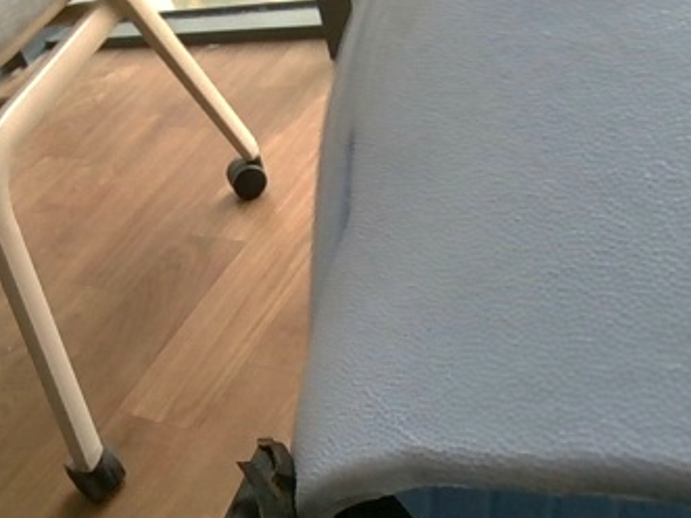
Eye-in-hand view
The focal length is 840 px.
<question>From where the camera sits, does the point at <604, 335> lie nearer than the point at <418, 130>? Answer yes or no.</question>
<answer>Yes.</answer>
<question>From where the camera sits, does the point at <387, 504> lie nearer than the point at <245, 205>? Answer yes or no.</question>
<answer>Yes.</answer>
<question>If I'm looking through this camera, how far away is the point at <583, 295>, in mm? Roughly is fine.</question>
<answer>The camera is 72 mm from the point at <583, 295>.</answer>
